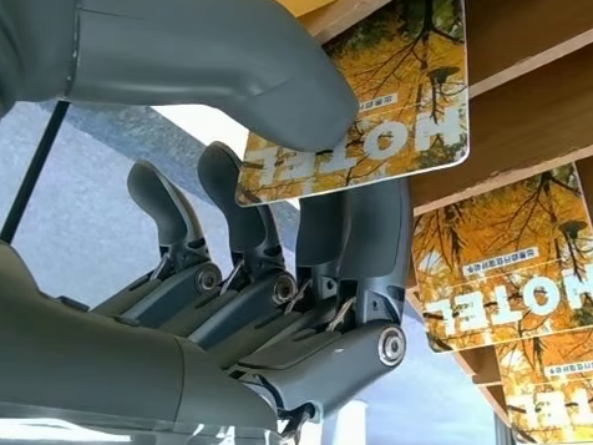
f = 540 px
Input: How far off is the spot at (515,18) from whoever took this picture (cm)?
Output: 11 centimeters
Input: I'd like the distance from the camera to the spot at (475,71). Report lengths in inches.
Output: 5 inches
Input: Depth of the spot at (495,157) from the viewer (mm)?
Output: 132 millimeters
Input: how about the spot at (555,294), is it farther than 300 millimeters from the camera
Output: no
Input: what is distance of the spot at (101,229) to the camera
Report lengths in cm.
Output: 166 centimeters
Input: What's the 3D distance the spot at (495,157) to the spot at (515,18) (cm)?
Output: 3 centimeters
